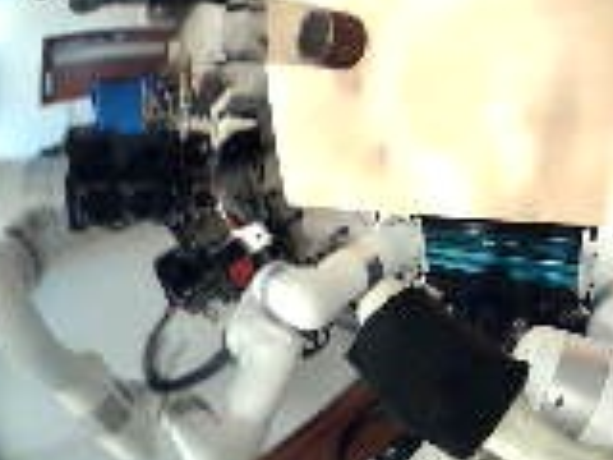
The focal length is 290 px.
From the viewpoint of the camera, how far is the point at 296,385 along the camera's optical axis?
170.1cm

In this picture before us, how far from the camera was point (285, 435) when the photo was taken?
141.7cm

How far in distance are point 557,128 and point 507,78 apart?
106 mm

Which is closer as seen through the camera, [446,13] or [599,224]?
[599,224]

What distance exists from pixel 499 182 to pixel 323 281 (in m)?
0.329

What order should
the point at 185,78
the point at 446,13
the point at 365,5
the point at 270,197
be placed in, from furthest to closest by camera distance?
the point at 270,197 > the point at 185,78 > the point at 365,5 > the point at 446,13

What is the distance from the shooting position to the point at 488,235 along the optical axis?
1.535ft

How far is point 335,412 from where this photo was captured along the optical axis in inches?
58.13

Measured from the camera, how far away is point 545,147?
0.977 ft

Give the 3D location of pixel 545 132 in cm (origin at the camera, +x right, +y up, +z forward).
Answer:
(32.5, 13.2, 29.0)

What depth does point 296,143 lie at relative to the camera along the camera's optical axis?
0.784 meters

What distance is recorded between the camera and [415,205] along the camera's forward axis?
52.9 centimetres

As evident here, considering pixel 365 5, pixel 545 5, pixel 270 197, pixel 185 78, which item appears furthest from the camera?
pixel 270 197

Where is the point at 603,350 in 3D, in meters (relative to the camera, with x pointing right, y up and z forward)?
(0.237, -0.119, 0.151)

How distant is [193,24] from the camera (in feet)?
9.799

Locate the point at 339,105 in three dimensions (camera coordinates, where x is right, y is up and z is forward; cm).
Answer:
(6.2, 27.7, 61.0)

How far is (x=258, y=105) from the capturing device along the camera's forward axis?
1532mm

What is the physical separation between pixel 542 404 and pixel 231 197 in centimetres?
287.1

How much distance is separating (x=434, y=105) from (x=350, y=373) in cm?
167.9

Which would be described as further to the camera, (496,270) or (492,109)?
(496,270)

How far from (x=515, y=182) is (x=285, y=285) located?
15.85 inches

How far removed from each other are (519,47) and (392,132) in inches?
10.95
